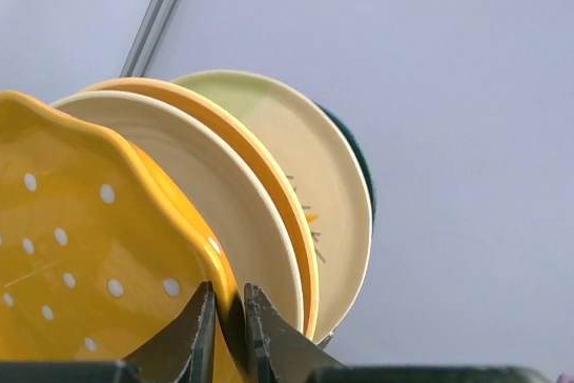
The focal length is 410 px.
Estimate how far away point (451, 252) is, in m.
0.610
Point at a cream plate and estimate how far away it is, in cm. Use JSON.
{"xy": [313, 153], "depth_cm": 26.1}
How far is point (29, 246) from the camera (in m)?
0.196
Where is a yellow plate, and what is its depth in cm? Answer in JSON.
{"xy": [197, 105], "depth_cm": 18.2}
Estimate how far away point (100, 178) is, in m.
0.170
